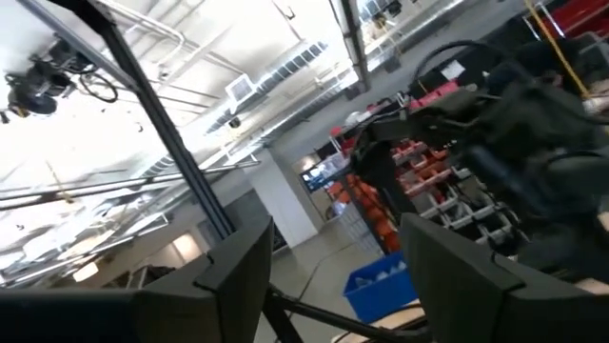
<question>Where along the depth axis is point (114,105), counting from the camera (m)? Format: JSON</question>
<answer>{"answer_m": 3.114}</answer>
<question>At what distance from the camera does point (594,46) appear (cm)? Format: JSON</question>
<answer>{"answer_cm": 246.3}</answer>
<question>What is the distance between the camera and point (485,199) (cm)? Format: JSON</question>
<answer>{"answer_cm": 207.5}</answer>
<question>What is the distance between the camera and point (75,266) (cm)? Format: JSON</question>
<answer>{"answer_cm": 452.9}</answer>
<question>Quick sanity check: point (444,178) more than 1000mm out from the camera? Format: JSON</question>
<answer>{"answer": true}</answer>
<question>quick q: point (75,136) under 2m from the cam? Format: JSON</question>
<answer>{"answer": false}</answer>
